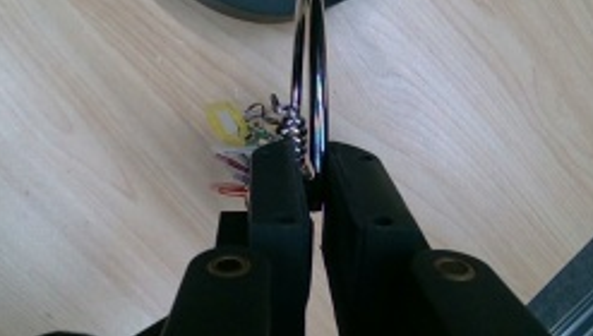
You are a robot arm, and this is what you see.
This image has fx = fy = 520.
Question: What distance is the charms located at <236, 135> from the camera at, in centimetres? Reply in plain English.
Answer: The z-distance from the camera to the charms located at <236, 135> is 29.7cm.

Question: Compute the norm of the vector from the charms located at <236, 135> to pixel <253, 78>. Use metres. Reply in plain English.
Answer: The distance from the charms located at <236, 135> to pixel <253, 78> is 0.034m.

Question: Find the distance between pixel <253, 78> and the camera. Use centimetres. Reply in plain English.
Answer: Pixel <253, 78> sits 29.5cm from the camera.

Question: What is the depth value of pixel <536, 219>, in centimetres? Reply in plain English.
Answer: Seen from the camera, pixel <536, 219> lies at a depth of 35.1cm.

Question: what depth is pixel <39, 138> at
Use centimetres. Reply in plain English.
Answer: The distance between the lens and pixel <39, 138> is 27.1cm.

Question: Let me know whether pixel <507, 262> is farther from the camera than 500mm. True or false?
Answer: false

